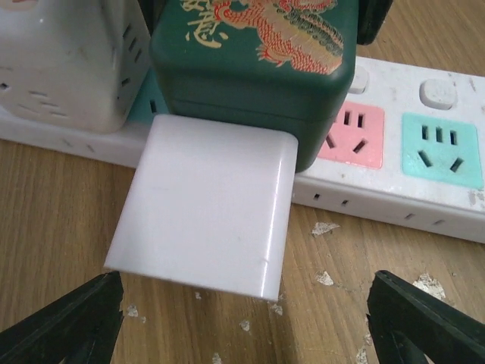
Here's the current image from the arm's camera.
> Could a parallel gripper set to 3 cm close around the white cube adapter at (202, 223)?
no
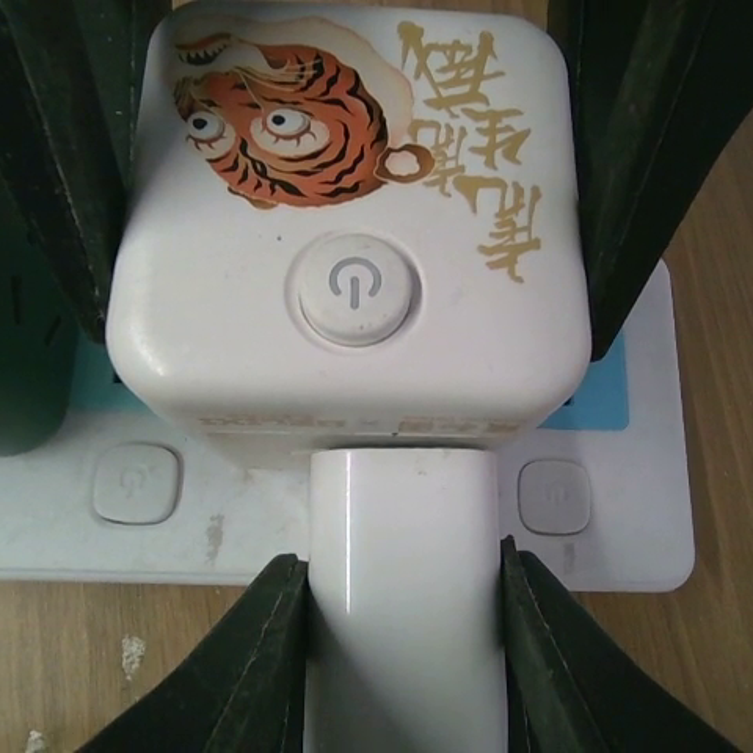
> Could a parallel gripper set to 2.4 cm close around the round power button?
yes
